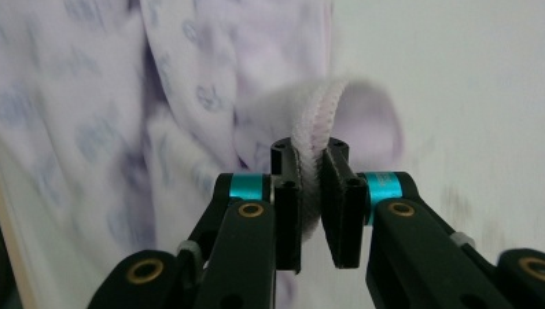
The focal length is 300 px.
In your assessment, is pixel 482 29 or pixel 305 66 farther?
pixel 482 29

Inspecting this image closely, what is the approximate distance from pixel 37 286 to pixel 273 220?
0.531ft

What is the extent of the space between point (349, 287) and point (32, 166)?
0.689 ft

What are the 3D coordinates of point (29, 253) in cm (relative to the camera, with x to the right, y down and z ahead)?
(-13.4, 5.4, 16.5)

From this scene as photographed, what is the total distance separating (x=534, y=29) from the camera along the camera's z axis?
0.231 m

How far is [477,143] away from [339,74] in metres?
0.099

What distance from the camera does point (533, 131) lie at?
0.611ft

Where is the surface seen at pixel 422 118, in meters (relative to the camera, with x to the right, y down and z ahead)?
(0.099, -0.024, 0.195)

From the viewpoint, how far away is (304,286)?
0.170 m

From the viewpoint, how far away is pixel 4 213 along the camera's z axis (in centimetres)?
17.8

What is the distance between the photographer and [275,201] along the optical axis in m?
0.080

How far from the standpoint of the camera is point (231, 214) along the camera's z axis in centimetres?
6.8

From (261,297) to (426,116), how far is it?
188 millimetres

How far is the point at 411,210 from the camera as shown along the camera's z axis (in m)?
0.069

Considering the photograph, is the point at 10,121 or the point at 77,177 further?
the point at 10,121

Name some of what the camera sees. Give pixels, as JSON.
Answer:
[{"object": "towel", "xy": [191, 74]}]

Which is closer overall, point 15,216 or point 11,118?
point 15,216

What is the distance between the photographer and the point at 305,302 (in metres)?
0.168
